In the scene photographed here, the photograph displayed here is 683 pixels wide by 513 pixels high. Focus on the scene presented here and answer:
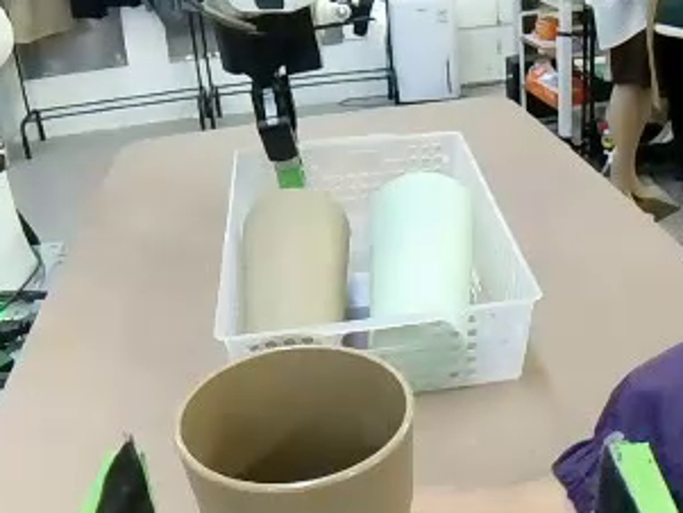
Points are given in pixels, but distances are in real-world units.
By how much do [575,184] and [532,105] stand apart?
2.834 m

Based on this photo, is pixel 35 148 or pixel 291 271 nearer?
pixel 291 271

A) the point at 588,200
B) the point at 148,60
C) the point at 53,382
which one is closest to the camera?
the point at 53,382

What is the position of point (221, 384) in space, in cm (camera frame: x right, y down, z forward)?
(-4.7, 5.0, 31.8)

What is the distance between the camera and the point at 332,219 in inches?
23.75

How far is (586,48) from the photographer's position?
9.667ft

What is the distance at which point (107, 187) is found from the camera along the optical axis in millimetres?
1015

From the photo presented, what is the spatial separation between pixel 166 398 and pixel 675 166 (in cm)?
286.4

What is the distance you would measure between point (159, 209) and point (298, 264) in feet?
1.338

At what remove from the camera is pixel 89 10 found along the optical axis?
150.34 inches

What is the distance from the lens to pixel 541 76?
10.605 feet

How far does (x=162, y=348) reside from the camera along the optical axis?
25.50 inches

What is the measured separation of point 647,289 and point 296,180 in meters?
0.317

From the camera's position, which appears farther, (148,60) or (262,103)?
(148,60)

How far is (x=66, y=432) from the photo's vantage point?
21.81 inches

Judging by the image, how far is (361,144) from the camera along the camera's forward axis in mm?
745

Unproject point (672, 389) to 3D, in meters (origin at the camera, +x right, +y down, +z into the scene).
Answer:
(0.142, 0.058, 0.332)

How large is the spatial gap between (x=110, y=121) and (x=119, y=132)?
78 millimetres

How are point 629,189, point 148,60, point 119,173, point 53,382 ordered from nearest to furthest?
1. point 53,382
2. point 119,173
3. point 629,189
4. point 148,60

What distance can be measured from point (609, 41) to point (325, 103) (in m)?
2.049

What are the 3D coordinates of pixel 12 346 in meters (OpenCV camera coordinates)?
(-0.401, 0.111, 0.950)

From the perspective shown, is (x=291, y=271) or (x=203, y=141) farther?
(x=203, y=141)

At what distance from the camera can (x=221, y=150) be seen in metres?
1.099
